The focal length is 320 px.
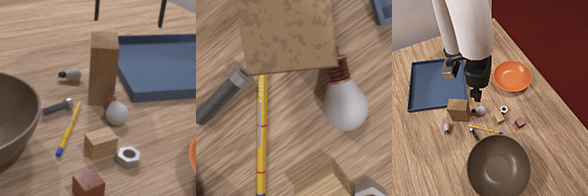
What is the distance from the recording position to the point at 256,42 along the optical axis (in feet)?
0.465

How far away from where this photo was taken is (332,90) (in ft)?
0.714

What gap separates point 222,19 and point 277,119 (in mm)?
82

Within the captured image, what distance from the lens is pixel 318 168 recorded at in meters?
0.254

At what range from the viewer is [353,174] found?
10.09 inches

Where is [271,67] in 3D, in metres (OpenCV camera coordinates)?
(-0.009, -0.013, 0.144)

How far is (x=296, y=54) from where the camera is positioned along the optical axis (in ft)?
0.463

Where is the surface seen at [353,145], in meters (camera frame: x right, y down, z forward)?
(0.046, 0.038, 0.251)

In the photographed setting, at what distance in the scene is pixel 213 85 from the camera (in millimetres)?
252

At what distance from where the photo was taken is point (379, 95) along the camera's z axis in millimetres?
239

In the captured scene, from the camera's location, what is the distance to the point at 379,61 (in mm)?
233

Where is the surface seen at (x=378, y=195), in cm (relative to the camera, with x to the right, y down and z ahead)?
(6.5, 7.6, 24.3)

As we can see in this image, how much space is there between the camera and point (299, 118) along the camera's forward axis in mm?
250
